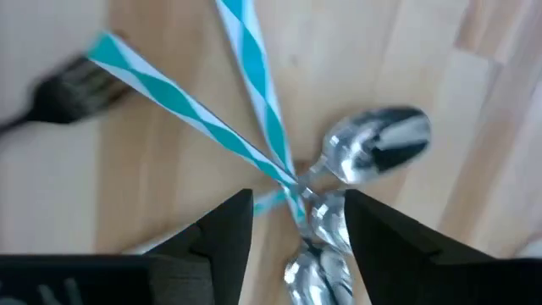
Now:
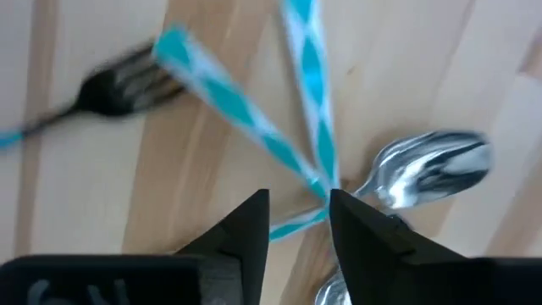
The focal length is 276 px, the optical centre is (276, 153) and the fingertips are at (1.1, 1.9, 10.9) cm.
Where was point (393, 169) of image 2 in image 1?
[341, 148]
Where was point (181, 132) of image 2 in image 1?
[136, 131]
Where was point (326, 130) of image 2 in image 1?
[275, 119]
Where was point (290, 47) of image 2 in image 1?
[230, 43]
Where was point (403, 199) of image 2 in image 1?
[354, 174]
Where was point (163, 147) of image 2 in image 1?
[119, 147]
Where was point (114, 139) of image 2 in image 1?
[69, 143]
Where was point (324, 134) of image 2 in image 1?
[274, 122]
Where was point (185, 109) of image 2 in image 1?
[136, 109]
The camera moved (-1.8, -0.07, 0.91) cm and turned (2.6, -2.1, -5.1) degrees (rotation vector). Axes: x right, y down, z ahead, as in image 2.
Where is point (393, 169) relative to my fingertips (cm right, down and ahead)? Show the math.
Match in image 1: (341, 148)
Lens distortion: small
Corrected for the turn = (341, 148) rotated by (-2.6, 2.1, 5.1) degrees = (351, 167)
Parallax in x = 351 - 393 = -42 px
Pixels from centre = 351 - 276 = 75 px
Depth = (focal length * move right - pixels from centre * move ahead) / parallax = (276 * (-1.8) - 75 * 0.91) / (-42) = (-496.8 - 68.25) / (-42) = -565.05 / (-42) = 13.5 cm
Right of the camera = (x - centre x) * depth / focal length = (393 - 276) * 13.5 / 276 = 5.7 cm
Down from the camera = (y - centre y) * depth / focal length = (169 - 153) * 13.5 / 276 = 0.8 cm
Offset = (right, down, depth) - fingertips = (5.7, 0.8, 13.5) - (1.1, 1.9, 10.9) = (4.6, -1.1, 2.6) cm
Between the fingers? no
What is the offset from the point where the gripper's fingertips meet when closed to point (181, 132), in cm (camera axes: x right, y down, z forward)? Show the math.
Match in image 1: (136, 131)
Lens distortion: small
Corrected for the turn = (136, 131) rotated by (-2.6, 2.1, 5.1) degrees = (151, 132)
Parallax in x = 151 - 181 = -30 px
Pixels from centre = 151 - 276 = -125 px
Depth = (focal length * move right - pixels from centre * move ahead) / parallax = (276 * (-1.8) - (-125) * 0.91) / (-30) = (-496.8 - (-113.75)) / (-30) = -383.05 / (-30) = 12.8 cm
Right of the camera = (x - centre x) * depth / focal length = (181 - 276) * 12.8 / 276 = -4.4 cm
Down from the camera = (y - centre y) * depth / focal length = (132 - 153) * 12.8 / 276 = -1.0 cm
Offset = (right, down, depth) - fingertips = (-4.4, -1.0, 12.8) - (1.1, 1.9, 10.9) = (-5.5, -2.9, 1.9) cm
Between the fingers? no
